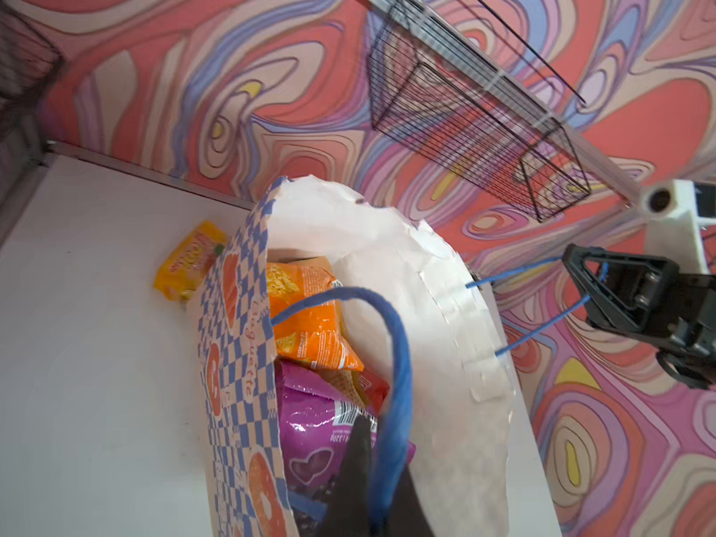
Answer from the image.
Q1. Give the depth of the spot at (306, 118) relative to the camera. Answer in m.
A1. Around 0.547 m.

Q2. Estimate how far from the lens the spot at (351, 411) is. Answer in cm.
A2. Estimated at 25.7 cm.

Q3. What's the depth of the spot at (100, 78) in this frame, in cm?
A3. 47.0 cm.

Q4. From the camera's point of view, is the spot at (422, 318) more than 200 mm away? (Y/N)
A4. Y.

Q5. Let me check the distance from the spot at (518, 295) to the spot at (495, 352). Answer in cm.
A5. Roughly 79.8 cm.

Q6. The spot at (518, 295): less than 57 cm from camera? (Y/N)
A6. N.

